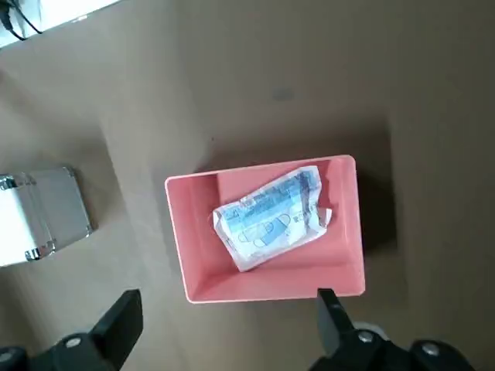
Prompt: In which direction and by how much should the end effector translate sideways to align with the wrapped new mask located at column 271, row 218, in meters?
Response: 0.052 m right.

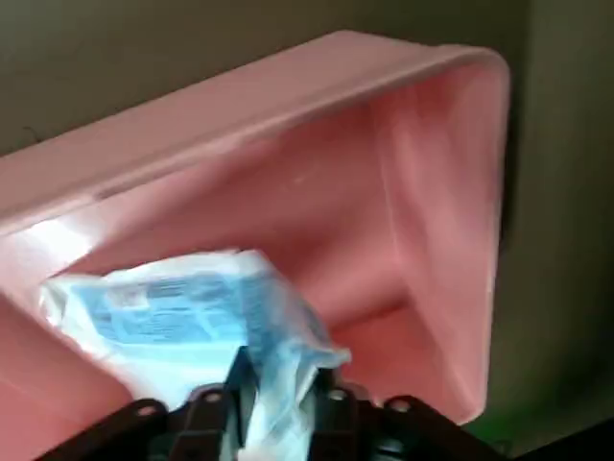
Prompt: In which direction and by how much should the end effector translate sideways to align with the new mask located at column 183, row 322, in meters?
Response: 0.056 m left.

